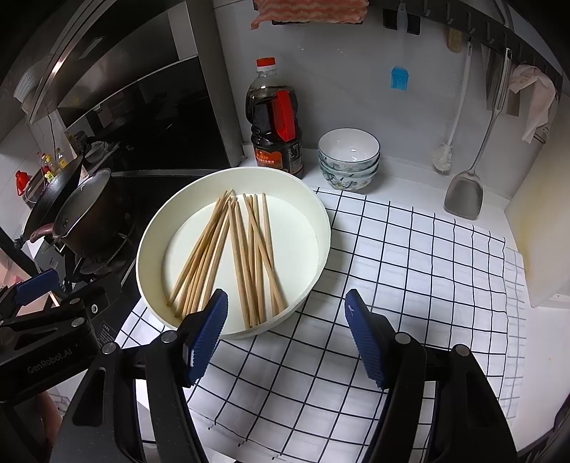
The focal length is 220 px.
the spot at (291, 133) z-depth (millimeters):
358
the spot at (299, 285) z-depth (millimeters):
294
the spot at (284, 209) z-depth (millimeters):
377
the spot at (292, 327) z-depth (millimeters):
283
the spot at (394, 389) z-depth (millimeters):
52
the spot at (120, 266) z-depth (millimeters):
362
